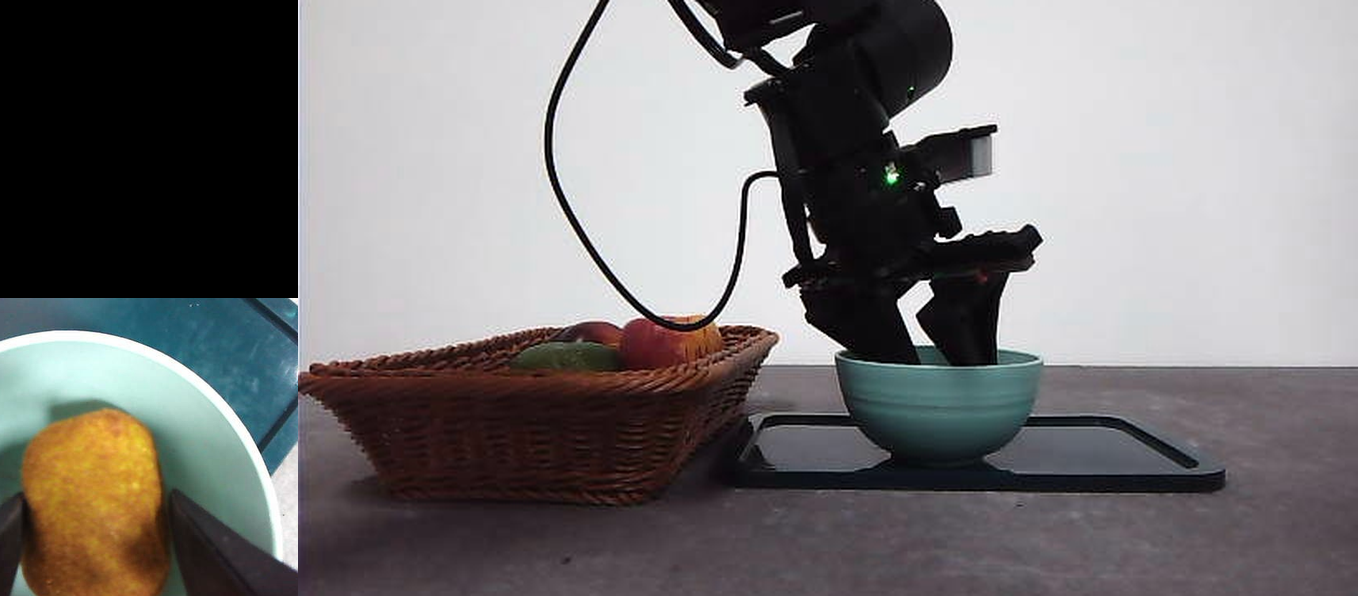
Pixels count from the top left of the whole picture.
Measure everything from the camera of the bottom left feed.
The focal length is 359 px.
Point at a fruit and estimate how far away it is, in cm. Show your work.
Location: (93, 502)
Endpoints: (28, 506), (162, 506)
Size in the image = 162 - 28 = 134 px
True size ~ 4.3 cm
Distance = focal length * true size / size in the image = 359 * 4.3 / 134 = 11.5 cm
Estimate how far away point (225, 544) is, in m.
0.086
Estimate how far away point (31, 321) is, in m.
0.174
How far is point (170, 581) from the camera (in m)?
0.126
